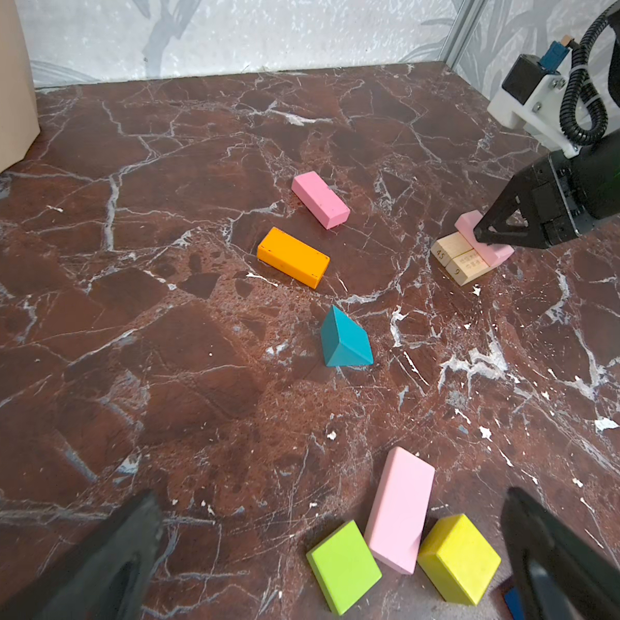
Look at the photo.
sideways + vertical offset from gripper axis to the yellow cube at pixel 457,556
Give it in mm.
Move 73 millimetres to the right and 117 millimetres down.
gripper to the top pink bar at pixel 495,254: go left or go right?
Hmm, right.
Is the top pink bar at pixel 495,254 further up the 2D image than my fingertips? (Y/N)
Y.
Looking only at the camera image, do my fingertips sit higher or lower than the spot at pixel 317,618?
The fingertips are higher in the camera image.
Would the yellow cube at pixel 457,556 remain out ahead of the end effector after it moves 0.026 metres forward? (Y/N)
Y
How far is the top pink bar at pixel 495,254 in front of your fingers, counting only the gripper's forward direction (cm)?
Something like 28.4 centimetres.
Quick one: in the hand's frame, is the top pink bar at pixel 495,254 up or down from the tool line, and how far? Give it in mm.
Go 28 millimetres down.
